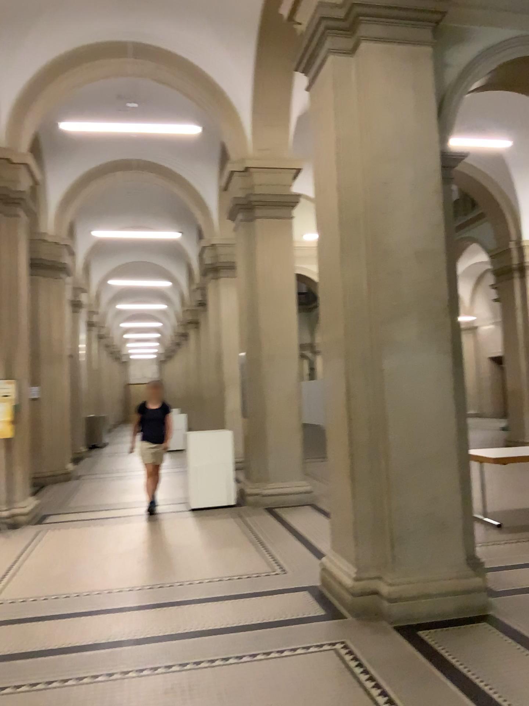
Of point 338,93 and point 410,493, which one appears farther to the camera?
point 338,93

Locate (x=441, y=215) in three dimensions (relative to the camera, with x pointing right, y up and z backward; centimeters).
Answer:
(126, 98, -423)

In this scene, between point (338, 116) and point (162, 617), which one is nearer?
point (162, 617)

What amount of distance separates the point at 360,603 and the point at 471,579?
0.75 metres

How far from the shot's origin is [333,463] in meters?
4.34

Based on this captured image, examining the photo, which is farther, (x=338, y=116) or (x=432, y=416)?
(x=338, y=116)

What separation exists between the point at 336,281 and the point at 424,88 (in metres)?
1.52

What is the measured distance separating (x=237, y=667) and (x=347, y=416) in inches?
68.4

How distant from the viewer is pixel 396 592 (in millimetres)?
3803

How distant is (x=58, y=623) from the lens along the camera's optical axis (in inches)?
156

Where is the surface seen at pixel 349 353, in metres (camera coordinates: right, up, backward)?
(0.59, -0.01, -4.15)

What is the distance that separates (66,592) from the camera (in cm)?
454

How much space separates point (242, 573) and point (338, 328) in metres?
2.16

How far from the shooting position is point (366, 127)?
13.7 ft

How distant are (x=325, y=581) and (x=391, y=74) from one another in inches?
145

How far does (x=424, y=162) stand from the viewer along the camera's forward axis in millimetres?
4223

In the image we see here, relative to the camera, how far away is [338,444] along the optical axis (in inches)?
167

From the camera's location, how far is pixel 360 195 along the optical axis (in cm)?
420

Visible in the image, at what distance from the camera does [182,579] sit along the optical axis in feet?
15.5

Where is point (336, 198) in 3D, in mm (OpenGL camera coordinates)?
(523, 1128, -4363)

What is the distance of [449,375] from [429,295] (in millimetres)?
569
